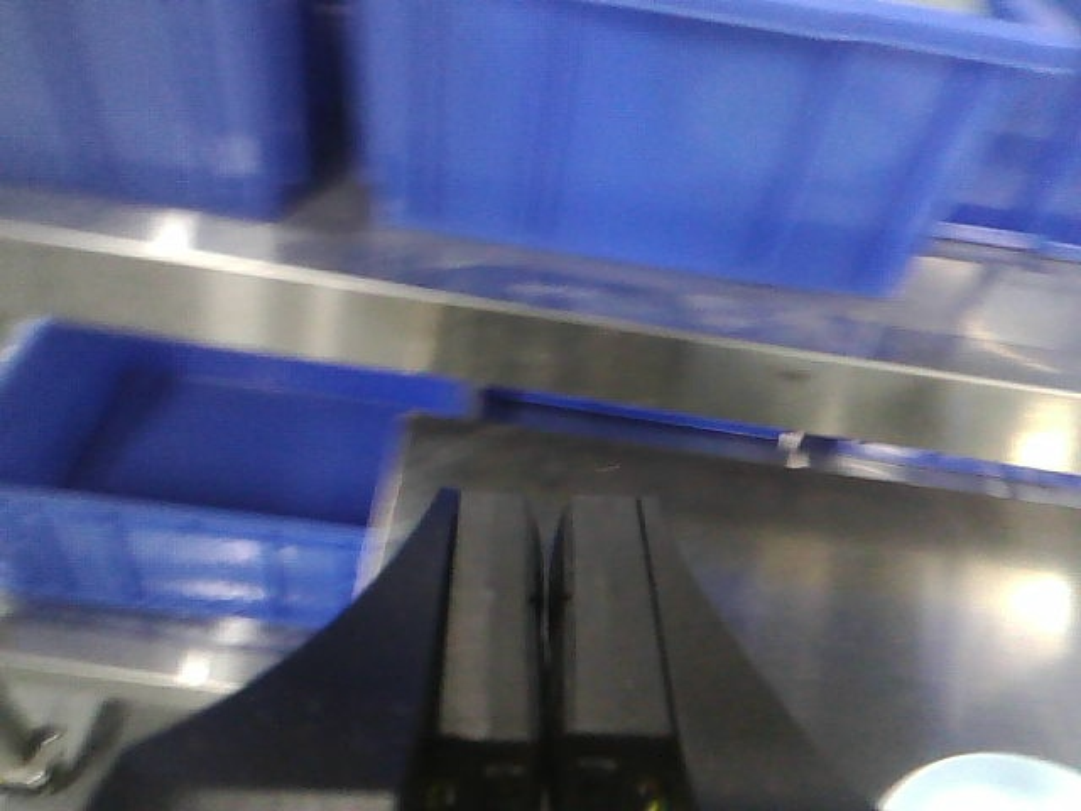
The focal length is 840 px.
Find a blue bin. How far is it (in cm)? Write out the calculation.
Location: (774, 142)
Edges: (363, 146), (978, 146)
Size in the image = 978 - 363 = 615 px
Actual size ≈ 31.5 cm
Depth = focal length * actual size / size in the image = 840 * 31.5 / 615 = 43.0 cm
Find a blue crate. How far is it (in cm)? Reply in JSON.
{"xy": [166, 102], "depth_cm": 42.0}
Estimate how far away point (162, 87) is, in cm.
41.4
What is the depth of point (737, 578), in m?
0.45
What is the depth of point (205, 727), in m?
0.07
